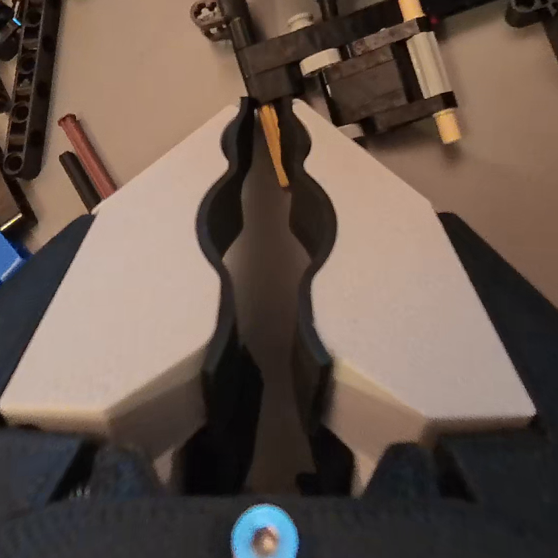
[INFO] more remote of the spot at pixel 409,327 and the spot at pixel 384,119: The spot at pixel 384,119.
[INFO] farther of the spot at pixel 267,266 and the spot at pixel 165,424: The spot at pixel 267,266.
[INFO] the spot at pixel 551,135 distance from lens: 13.2 cm.
